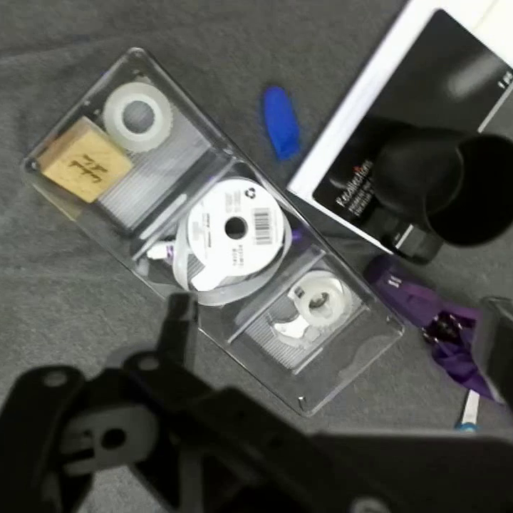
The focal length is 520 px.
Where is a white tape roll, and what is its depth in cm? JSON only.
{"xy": [137, 91], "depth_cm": 41.2}
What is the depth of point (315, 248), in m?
0.487
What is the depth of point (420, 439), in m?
0.095
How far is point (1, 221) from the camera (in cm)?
44.4
